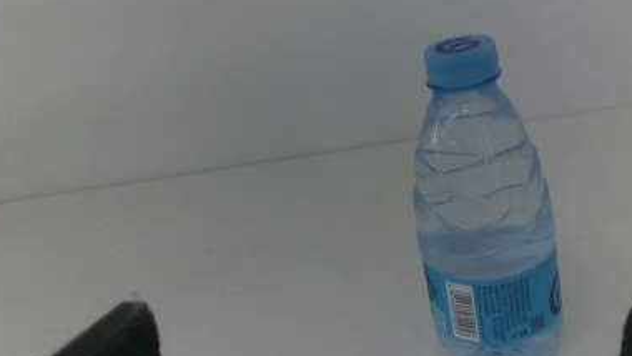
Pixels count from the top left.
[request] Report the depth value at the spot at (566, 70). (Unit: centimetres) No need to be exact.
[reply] 60 centimetres.
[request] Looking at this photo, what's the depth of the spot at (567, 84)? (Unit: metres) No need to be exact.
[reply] 0.61 metres.
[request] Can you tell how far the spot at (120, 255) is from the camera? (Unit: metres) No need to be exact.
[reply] 0.55 metres.
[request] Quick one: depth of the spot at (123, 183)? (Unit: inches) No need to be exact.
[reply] 26 inches.
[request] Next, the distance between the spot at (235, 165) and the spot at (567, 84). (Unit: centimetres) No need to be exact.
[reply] 30 centimetres.
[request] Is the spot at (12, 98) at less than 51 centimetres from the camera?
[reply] No.
